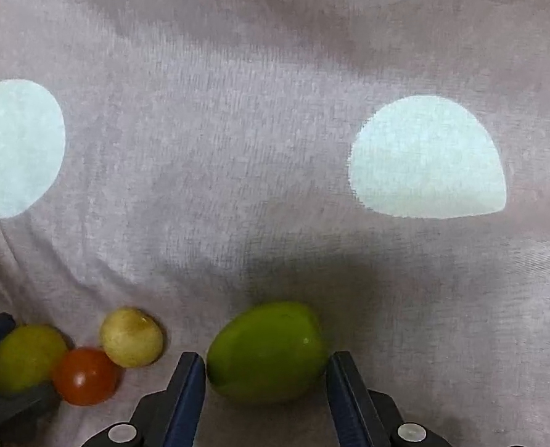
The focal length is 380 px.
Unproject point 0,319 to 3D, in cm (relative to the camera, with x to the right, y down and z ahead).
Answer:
(-13.8, 4.5, 14.9)

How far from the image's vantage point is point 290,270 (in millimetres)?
130

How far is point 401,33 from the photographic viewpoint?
5.33 inches

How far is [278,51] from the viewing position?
6.07 inches

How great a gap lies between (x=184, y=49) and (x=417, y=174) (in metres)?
0.12

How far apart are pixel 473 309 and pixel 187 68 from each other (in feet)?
0.50

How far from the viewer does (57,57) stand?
15.8 cm

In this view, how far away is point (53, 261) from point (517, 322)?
19.0 centimetres

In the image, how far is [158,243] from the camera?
14.5cm

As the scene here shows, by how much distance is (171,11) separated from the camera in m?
0.15

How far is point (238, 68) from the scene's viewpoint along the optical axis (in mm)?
160

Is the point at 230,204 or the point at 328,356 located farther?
the point at 230,204

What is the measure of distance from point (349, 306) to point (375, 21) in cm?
11.1

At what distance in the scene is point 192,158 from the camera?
6.16 inches

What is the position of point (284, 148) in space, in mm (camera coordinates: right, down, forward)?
(4, -31, 156)

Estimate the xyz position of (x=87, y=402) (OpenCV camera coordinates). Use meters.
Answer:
(-0.080, 0.075, 0.134)

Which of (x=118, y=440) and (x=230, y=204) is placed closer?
(x=118, y=440)

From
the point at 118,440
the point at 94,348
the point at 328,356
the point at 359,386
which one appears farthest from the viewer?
the point at 94,348

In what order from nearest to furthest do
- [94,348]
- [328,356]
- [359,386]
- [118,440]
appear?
[118,440], [359,386], [328,356], [94,348]

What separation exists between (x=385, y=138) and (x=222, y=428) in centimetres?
13.1

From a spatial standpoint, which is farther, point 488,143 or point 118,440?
point 488,143

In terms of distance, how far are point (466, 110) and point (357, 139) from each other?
5.2cm

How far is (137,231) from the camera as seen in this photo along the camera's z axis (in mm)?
149
